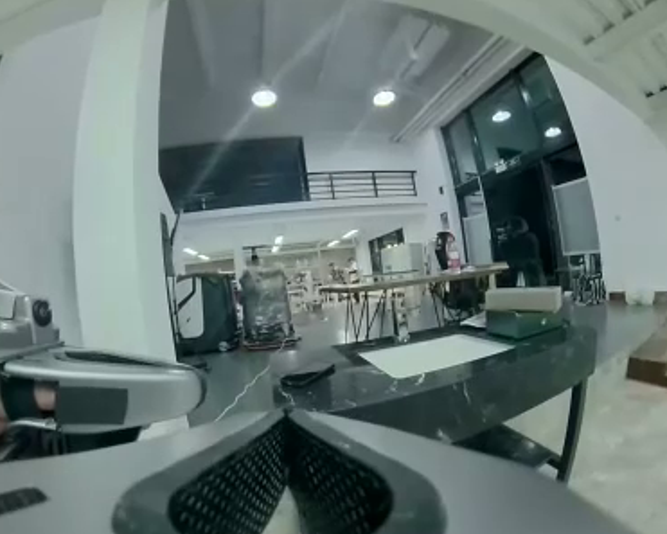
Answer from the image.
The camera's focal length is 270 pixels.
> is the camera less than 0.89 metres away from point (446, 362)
Yep.
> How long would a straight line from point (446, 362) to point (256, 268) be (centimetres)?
283.3 centimetres.
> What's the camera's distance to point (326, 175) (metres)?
6.656 metres.
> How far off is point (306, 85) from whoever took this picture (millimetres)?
5439 millimetres.
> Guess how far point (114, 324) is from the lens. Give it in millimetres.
612 millimetres.
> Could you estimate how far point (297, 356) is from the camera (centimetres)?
89.1 centimetres.
